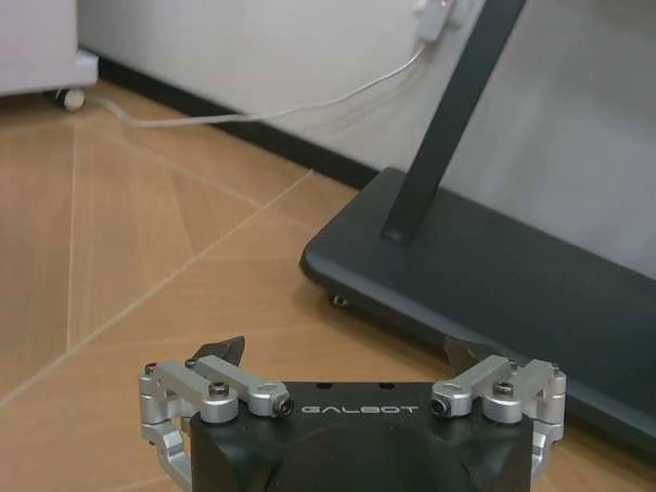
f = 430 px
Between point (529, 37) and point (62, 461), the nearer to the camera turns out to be point (62, 461).
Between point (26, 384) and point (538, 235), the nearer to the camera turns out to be point (26, 384).
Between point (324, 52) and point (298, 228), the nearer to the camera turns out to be point (298, 228).
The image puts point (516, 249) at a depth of 68 cm.
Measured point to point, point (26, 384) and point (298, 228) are 44 cm apart.
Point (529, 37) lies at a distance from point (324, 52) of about 36 cm.
